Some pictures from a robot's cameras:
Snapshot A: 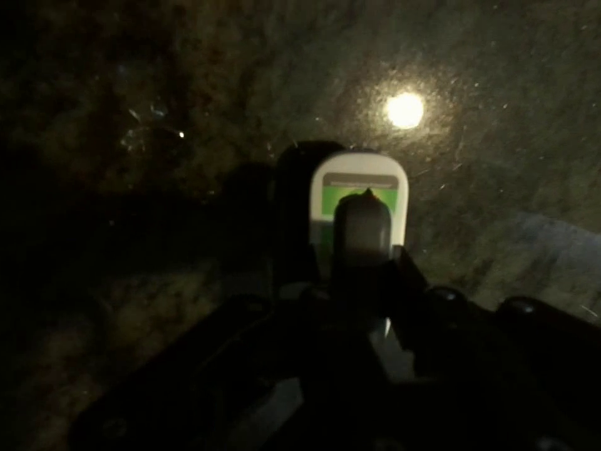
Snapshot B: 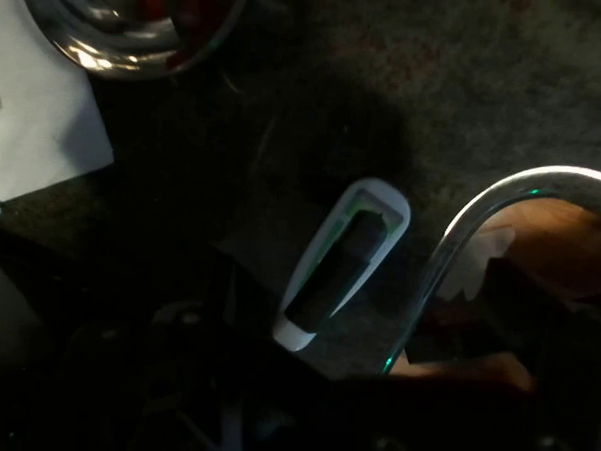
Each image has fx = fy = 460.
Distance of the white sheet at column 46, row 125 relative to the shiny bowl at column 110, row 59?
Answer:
approximately 10.8 cm
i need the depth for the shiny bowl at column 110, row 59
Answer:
approximately 22.9 cm
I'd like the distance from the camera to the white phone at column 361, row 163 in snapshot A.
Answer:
approximately 17.1 cm
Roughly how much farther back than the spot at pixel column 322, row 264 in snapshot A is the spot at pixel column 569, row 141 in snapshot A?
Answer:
approximately 8.3 cm
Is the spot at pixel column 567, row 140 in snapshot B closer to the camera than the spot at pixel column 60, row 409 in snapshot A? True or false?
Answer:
false
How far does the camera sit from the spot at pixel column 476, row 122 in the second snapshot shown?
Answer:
approximately 26.6 cm
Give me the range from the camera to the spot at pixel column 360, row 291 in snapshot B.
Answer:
approximately 29.6 cm
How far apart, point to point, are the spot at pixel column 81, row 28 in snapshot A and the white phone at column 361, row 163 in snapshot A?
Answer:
approximately 11.3 cm
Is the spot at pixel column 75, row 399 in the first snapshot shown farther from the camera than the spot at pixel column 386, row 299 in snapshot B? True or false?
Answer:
false
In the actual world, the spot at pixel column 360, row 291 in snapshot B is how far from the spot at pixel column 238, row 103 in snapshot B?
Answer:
approximately 14.1 cm
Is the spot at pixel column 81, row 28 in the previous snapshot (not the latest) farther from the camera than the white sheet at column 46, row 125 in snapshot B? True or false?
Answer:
false
